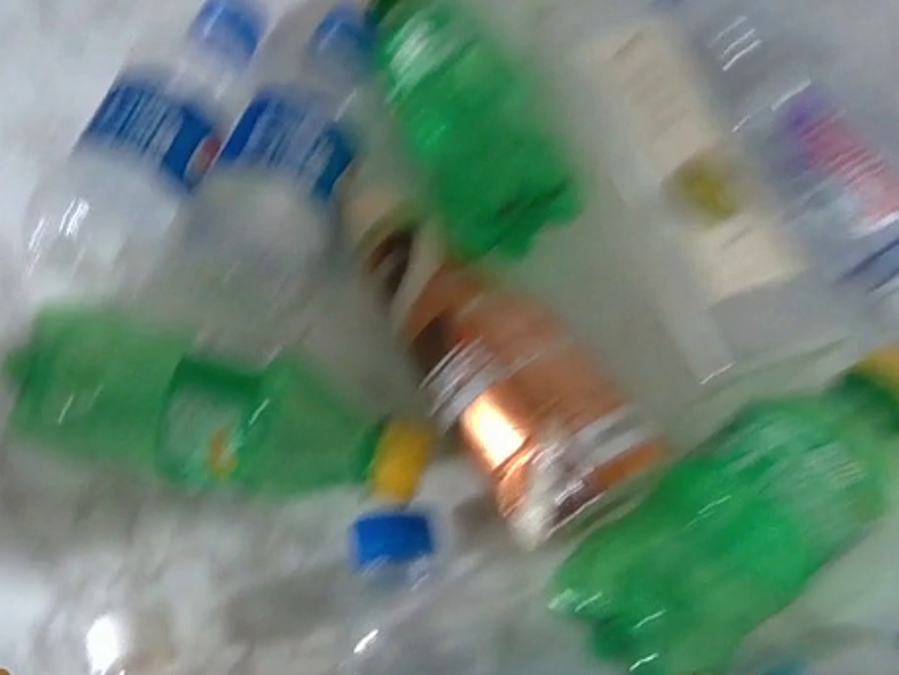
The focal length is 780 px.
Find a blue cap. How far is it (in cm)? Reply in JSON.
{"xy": [231, 20], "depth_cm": 35.7}
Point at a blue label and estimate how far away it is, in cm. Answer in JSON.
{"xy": [148, 122], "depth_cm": 31.4}
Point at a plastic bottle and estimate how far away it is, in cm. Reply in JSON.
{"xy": [785, 487], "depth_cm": 25.3}
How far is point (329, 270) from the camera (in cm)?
34.5
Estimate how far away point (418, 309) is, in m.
0.298
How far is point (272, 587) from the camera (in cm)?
31.2
